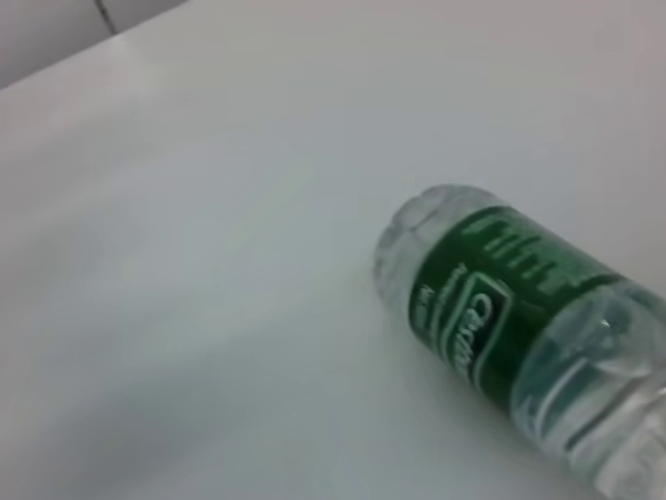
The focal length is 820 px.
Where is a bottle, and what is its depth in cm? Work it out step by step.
Pixel: (547, 366)
Opposite edges: (531, 437), (641, 286)
Size in pixels = sqrt((641 - 531)^2 + (437 - 286)^2) = 187 px
Real size ≈ 5.8 cm
Depth = focal length * real size / size in pixels = 820 * 5.8 / 187 = 25.4 cm
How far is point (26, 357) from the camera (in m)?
0.40
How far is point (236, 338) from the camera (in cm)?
37.2
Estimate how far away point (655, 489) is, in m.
0.23
